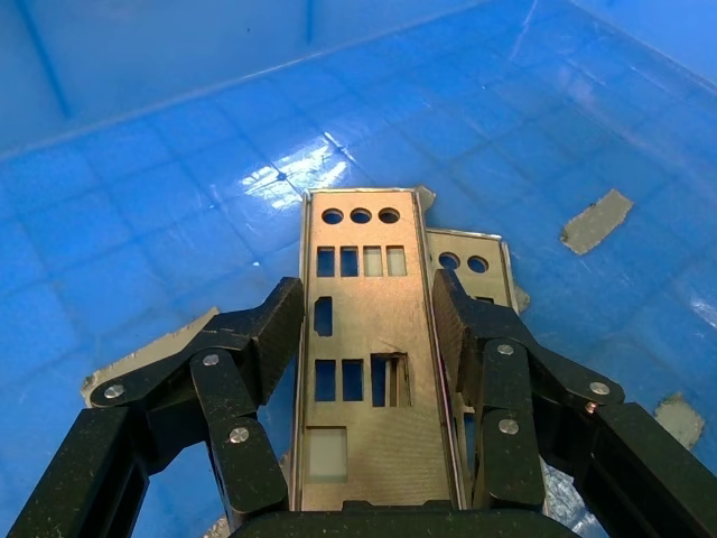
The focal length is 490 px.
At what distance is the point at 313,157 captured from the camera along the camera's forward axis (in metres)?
0.253

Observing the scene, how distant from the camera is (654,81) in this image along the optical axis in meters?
0.295

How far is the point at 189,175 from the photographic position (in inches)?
9.63

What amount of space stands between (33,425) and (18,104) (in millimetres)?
160

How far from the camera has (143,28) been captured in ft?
0.788

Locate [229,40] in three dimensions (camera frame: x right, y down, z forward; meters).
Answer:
(-0.074, -0.130, 0.274)

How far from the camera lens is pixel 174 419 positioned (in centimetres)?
10.6

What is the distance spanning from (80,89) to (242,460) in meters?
0.235

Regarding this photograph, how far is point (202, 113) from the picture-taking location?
27.4 centimetres

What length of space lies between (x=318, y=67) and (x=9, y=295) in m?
0.216

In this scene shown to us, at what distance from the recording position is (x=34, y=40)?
0.214 meters

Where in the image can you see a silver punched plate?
[366, 337]

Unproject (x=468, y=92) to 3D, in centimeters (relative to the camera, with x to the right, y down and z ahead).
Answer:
(6.6, -10.6, 29.6)

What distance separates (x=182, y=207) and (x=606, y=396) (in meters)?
0.191

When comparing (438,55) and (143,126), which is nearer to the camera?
(143,126)

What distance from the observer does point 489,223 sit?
0.231m

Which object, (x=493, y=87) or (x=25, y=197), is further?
(x=493, y=87)

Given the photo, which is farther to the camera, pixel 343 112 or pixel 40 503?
pixel 343 112
